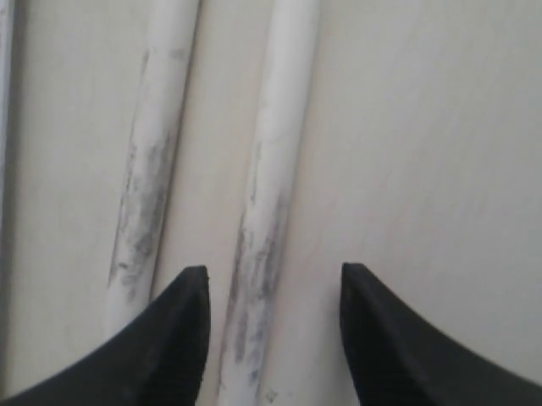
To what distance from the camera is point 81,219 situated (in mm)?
143

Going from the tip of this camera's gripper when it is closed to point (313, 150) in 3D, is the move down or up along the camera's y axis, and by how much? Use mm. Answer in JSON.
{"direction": "up", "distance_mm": 42}

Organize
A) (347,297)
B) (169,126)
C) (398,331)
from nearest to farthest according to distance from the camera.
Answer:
(398,331)
(347,297)
(169,126)

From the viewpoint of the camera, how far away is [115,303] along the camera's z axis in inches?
5.59

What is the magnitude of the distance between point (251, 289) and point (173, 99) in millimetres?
64

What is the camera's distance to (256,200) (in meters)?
0.128

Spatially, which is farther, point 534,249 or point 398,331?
point 534,249

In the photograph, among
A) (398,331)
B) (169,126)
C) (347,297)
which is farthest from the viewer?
(169,126)

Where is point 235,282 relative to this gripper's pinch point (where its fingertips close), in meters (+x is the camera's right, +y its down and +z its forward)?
(-0.013, 0.000, 0.014)

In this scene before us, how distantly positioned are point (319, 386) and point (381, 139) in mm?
80

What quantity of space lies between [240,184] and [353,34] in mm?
55

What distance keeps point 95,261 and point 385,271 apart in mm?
96

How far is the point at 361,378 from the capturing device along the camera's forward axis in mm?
100

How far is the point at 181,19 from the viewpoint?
5.02 inches

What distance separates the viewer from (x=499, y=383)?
63 millimetres

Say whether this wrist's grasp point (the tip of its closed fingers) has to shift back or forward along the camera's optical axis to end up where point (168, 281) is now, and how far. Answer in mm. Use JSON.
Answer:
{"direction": "forward", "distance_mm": 20}

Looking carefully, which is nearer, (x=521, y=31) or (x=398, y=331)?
(x=398, y=331)

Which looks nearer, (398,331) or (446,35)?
(398,331)

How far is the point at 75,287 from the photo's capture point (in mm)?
146

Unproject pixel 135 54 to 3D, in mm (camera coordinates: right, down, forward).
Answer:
(-42, -41, 132)

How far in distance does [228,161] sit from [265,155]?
0.013 m

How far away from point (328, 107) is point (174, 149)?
5.0cm

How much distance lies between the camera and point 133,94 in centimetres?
13.3

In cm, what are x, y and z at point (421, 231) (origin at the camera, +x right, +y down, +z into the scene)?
(4.5, 1.4, 12.3)

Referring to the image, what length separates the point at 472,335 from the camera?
12.4cm

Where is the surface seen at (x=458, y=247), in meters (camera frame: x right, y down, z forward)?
(0.055, 0.018, 0.122)

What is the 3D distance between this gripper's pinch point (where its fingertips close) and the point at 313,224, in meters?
0.024
